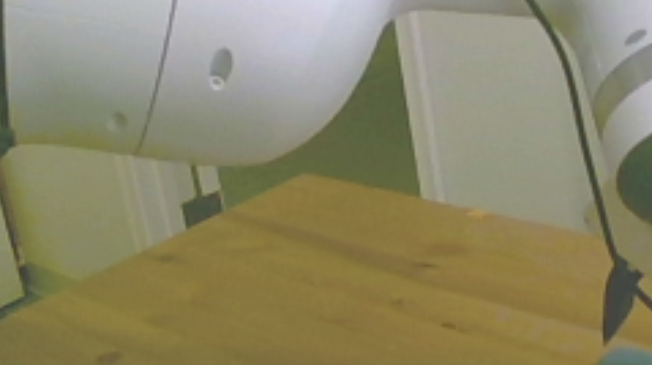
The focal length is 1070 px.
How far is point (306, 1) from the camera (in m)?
0.396
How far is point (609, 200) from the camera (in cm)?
66.4
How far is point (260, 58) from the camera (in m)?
0.384
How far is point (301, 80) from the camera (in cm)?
39.6
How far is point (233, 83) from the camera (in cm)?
38.3
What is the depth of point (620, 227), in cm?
66.9
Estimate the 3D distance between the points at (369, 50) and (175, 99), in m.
0.083
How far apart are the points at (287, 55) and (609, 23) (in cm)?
19.3
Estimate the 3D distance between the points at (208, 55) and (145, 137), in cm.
5.2
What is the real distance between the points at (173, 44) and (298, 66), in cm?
4.5
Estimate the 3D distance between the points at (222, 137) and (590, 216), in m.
0.340
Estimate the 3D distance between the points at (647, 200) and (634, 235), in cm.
17.8
